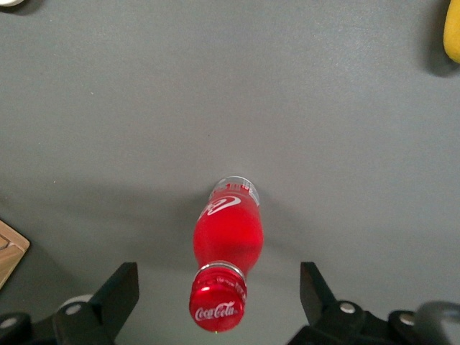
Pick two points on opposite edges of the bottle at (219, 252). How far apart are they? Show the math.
Real size: about 4.2 cm
Endpoints: (194, 248), (256, 260)
Size in pixels = sqrt((256 - 194)^2 + (260 - 248)^2) = 63 px
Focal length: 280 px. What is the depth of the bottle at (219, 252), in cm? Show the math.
Distance = focal length * real size / size in pixels = 280 * 4.2 / 63 = 18.7 cm
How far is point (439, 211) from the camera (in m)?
0.303
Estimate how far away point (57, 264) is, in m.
0.336
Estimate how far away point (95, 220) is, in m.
0.323
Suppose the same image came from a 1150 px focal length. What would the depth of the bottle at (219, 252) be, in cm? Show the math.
Distance = focal length * real size / size in pixels = 1150 * 4.2 / 63 = 76.7 cm
